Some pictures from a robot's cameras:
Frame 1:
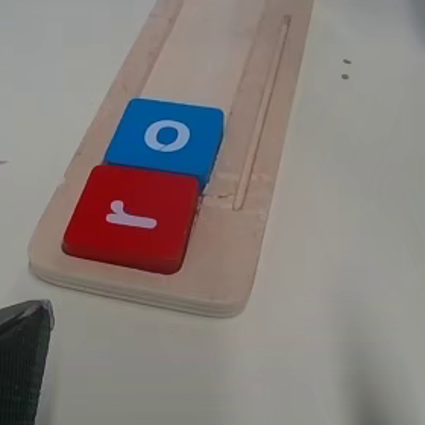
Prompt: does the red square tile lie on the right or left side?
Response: left

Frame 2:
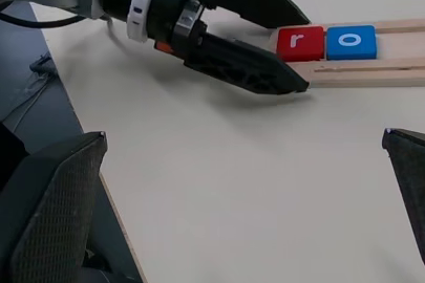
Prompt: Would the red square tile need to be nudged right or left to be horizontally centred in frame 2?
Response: left

